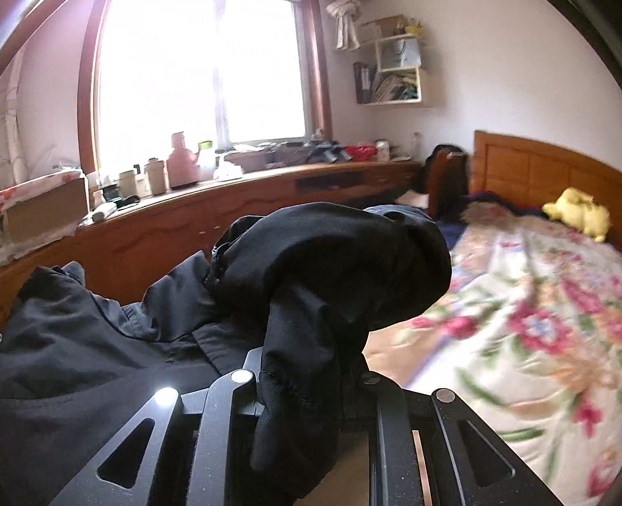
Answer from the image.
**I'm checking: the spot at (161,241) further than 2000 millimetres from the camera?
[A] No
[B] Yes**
[A]

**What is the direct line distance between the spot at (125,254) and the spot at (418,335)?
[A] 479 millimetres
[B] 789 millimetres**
[B]

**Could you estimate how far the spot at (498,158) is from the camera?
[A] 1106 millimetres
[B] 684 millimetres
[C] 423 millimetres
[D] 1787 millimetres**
[A]

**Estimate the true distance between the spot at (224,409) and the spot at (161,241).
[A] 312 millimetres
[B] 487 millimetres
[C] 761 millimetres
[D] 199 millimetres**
[C]

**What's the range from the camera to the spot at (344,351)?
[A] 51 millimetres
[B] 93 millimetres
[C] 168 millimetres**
[B]

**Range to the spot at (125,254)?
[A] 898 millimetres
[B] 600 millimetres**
[B]

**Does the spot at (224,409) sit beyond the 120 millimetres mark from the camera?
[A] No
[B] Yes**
[A]

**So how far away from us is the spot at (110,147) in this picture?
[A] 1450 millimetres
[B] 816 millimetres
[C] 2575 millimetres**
[B]

